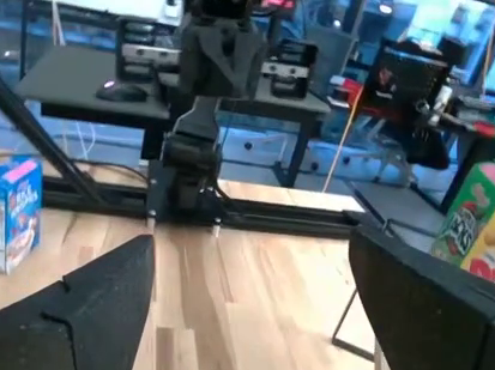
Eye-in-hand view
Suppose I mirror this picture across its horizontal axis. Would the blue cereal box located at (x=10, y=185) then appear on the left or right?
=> left
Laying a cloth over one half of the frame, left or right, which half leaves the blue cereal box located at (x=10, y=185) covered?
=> left
